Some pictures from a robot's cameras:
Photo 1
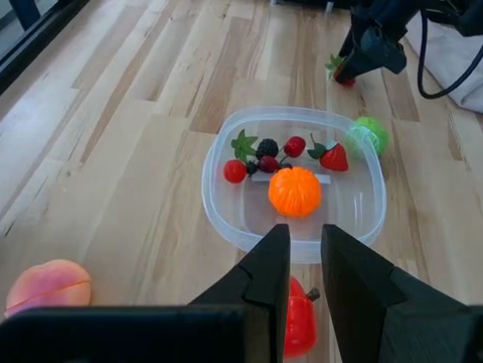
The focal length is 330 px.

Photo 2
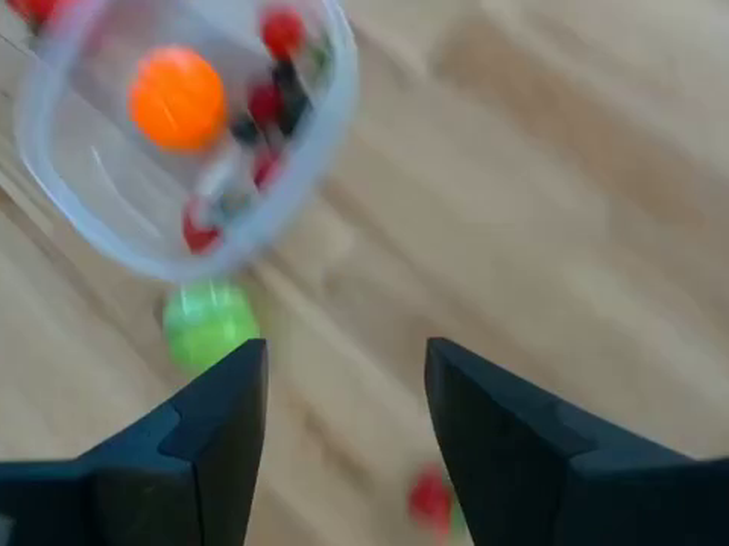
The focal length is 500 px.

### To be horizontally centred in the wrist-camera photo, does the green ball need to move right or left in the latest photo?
right

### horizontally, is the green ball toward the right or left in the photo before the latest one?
right

